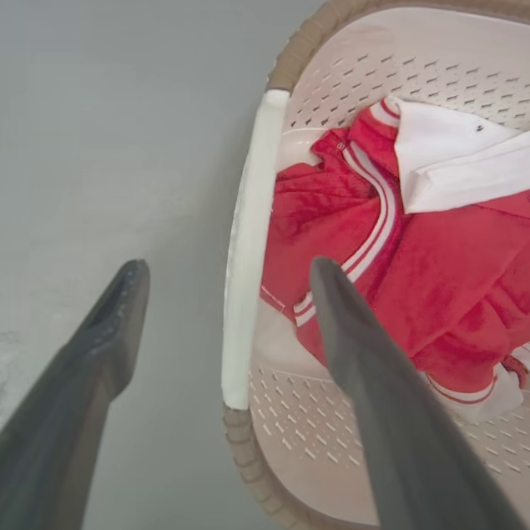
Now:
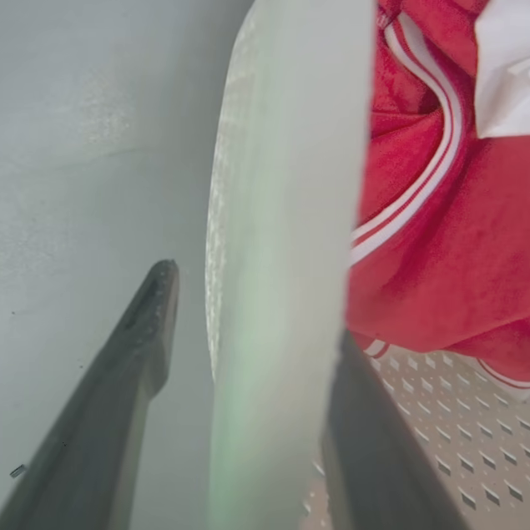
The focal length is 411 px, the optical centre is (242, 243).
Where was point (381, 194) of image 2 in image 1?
[346, 249]
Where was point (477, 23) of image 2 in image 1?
[395, 146]
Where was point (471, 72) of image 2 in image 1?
[396, 174]
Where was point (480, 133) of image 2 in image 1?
[405, 210]
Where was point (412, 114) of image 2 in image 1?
[360, 198]
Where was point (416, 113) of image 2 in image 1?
[363, 198]
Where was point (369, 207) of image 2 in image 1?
[338, 258]
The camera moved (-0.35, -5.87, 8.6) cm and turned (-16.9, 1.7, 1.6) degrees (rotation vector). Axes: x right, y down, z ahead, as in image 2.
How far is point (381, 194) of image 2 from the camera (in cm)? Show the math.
Same point in image 1: (346, 249)
Lens distortion: small
Corrected for the turn = (346, 249) rotated by (16.9, -1.7, -1.6) degrees = (335, 122)
Disparity in y = 122 − 194 = -72 px
Pixels from centre = 122 − 243 = -121 px
Depth = (focal length × move down − pixels from centre × move ahead) ÷ disparity = (411 × (-5.87) − (-121) × 8.6) ÷ (-72) = (-2412.57 − (-1040.6)) ÷ (-72) = -1371.97 ÷ (-72) = 19.1 cm
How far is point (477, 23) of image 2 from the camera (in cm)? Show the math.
Same point in image 1: (395, 146)
Lens distortion: small
Corrected for the turn = (395, 146) rotated by (16.9, -1.7, -1.6) degrees = (395, 1)
Disparity in x = 395 − 477 = -82 px
Pixels from centre = 395 − 242 = 153 px
Depth = (focal length × move right − pixels from centre × move ahead) ÷ disparity = (411 × (-0.35) − 153 × 8.6) ÷ (-82) = (-143.85 − 1315.8) ÷ (-82) = -1459.65 ÷ (-82) = 17.8 cm
